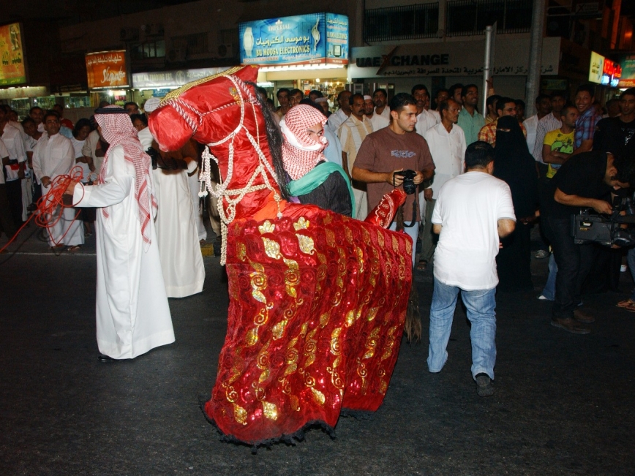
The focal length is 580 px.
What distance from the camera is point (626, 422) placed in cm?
375

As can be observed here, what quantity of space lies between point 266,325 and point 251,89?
4.08ft

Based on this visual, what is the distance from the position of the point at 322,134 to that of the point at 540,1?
8.14 metres

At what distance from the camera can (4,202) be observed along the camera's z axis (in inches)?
383

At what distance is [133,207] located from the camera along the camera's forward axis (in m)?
4.59

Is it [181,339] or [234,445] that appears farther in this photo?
[181,339]

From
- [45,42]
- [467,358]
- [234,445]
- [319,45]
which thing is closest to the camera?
[234,445]

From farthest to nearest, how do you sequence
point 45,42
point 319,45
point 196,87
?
point 45,42, point 319,45, point 196,87

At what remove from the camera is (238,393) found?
10.1 ft

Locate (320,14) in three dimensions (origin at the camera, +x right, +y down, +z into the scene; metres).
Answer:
(0.11, -7.82, 20.50)

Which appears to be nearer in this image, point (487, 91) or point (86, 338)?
point (86, 338)

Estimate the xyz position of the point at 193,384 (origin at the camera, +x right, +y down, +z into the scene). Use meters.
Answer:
(-0.92, 1.09, 4.31)

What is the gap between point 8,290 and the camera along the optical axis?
6861 millimetres

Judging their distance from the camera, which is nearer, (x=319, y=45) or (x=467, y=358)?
(x=467, y=358)

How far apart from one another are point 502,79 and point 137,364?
17.9m

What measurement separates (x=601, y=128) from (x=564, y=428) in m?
4.56

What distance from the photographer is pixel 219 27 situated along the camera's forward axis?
24.2m

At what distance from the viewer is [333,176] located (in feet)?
11.3

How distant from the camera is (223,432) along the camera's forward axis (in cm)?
316

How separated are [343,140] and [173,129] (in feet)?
18.9

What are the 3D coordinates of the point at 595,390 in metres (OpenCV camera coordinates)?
(1.96, 1.08, 4.17)

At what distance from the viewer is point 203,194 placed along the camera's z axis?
10.5 feet

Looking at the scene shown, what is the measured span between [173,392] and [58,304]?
108 inches
